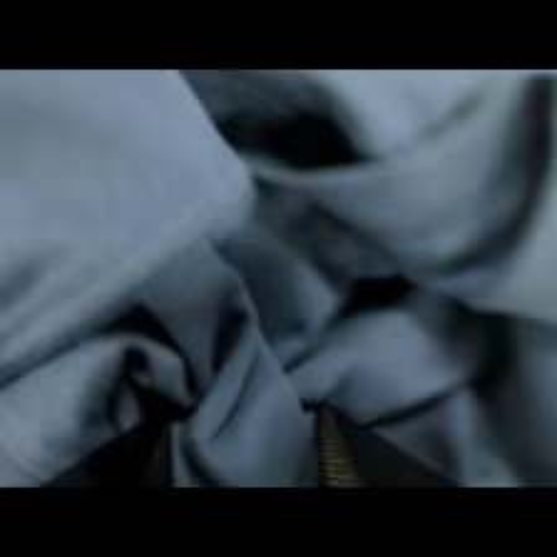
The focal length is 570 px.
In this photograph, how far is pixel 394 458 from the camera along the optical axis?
14.8cm

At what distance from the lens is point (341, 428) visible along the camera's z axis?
0.17m
